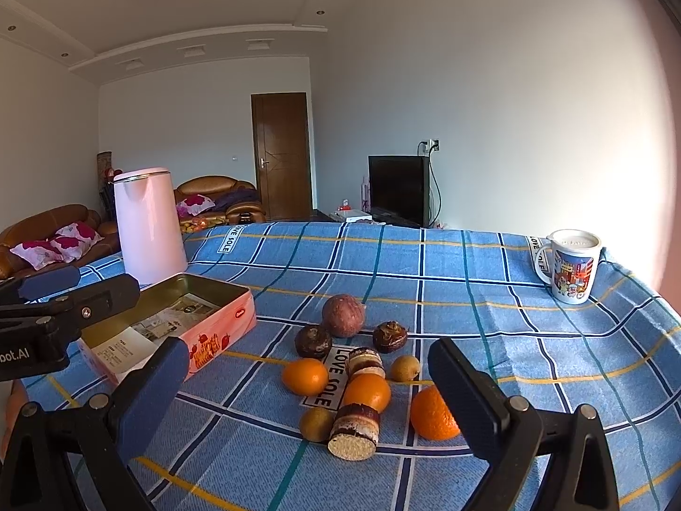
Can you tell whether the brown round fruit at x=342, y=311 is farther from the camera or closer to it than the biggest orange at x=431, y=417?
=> farther
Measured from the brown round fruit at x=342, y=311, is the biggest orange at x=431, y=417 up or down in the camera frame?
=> down
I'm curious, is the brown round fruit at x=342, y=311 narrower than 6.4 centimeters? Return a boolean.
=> true
